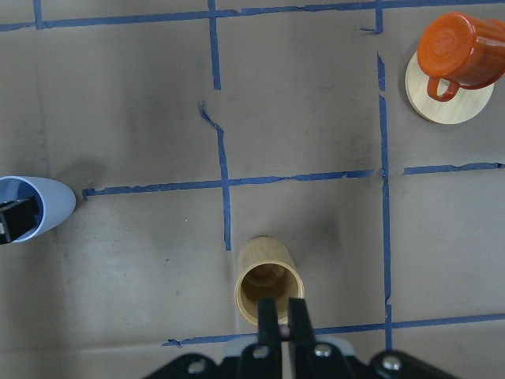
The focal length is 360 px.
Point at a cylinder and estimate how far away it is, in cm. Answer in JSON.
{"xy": [267, 274], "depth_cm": 54.1}
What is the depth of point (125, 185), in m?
0.53
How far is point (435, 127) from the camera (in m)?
0.53
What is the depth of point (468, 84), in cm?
41.2
